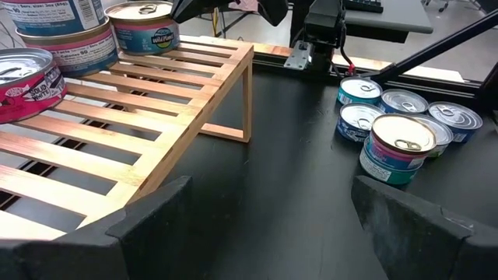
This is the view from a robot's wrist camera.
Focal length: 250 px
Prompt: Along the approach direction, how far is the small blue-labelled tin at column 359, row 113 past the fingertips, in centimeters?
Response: ~36.0 centimeters

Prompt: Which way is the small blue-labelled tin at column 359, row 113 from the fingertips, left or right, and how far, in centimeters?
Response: right by 18.8 centimeters

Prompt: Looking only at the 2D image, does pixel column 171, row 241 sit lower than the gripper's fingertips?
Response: yes

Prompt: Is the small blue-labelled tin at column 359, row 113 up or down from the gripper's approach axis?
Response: down

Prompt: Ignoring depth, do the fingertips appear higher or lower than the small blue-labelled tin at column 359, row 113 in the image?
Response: lower

